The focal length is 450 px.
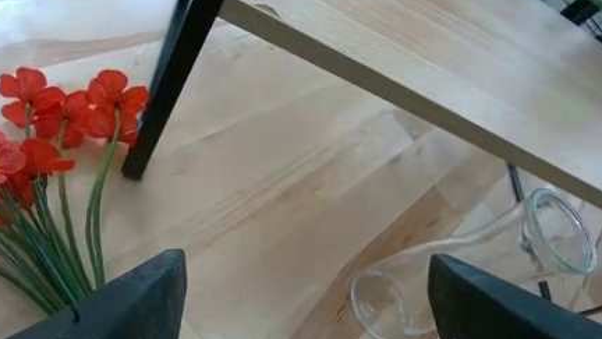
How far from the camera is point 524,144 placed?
246 millimetres

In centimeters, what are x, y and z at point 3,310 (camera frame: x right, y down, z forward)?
(-14.8, 7.0, 21.1)

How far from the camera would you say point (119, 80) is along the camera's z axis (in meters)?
0.271

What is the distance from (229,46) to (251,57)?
0.070 ft

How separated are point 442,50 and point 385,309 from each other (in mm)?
188

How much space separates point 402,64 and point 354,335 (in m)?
0.187

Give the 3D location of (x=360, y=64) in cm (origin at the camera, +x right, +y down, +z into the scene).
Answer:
(2.5, -4.5, 20.3)

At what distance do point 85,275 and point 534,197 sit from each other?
0.243 meters

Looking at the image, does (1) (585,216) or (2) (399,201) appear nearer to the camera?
(2) (399,201)

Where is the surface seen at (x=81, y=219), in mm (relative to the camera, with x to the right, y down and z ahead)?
(-127, 29, 252)

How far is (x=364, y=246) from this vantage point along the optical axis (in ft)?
1.168

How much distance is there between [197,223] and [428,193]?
233 mm

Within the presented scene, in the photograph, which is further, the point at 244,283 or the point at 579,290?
the point at 579,290

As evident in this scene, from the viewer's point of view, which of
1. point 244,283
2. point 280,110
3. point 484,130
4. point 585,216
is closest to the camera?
point 484,130

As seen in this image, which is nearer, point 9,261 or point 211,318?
point 9,261

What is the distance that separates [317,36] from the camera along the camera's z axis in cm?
19.4

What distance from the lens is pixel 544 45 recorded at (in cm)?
34.3

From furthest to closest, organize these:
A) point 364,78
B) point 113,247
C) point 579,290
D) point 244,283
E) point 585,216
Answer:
point 585,216 > point 579,290 > point 244,283 > point 113,247 > point 364,78

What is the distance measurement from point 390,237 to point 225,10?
25.1cm

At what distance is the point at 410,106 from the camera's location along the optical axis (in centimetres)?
21.9

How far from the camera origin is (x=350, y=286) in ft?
1.081

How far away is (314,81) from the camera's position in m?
0.425

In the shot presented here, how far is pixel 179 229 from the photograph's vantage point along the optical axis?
282 mm
